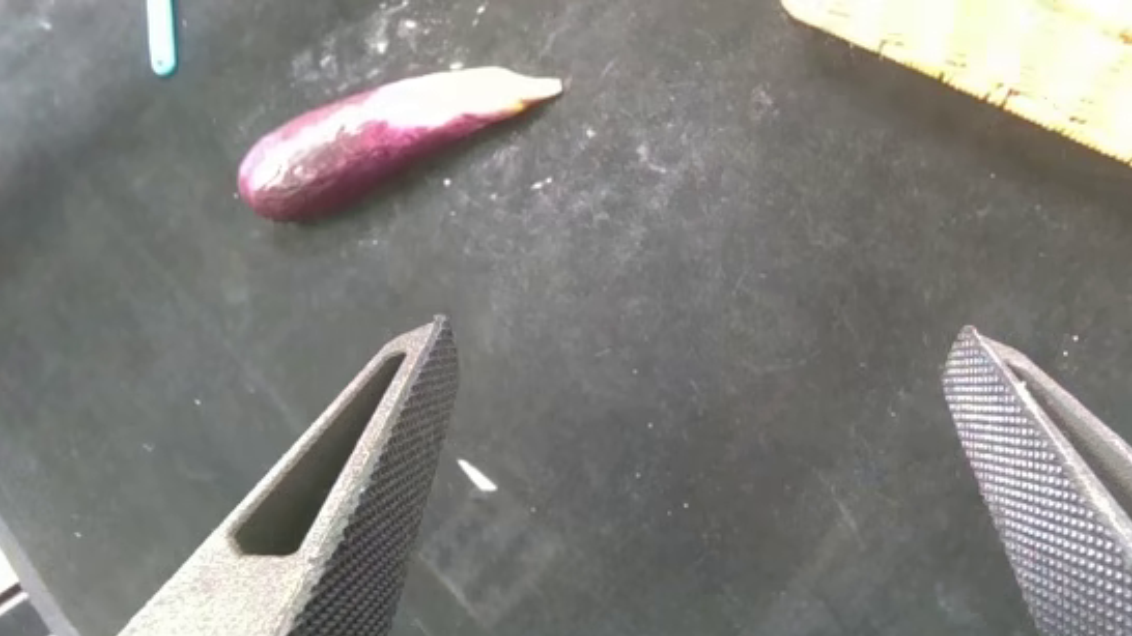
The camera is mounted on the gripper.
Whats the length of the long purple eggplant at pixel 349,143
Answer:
Roughly 150 millimeters at its longest.
